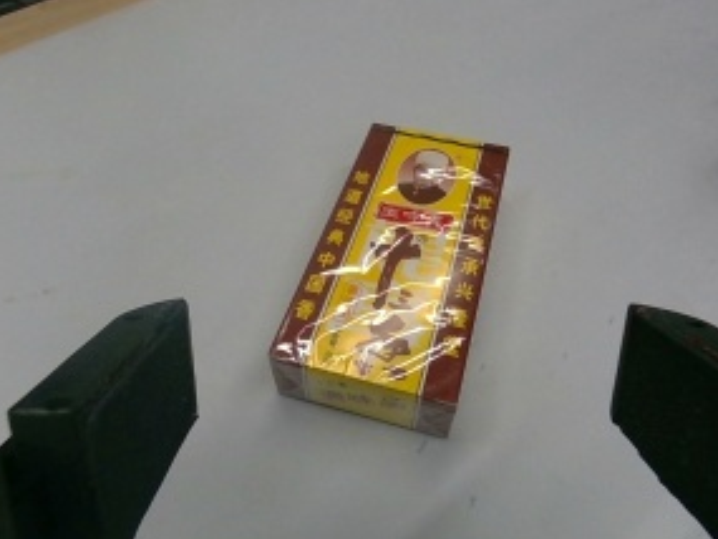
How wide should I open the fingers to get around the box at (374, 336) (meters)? Approx. 0.058 m.
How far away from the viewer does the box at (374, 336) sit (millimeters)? Approx. 168 mm.
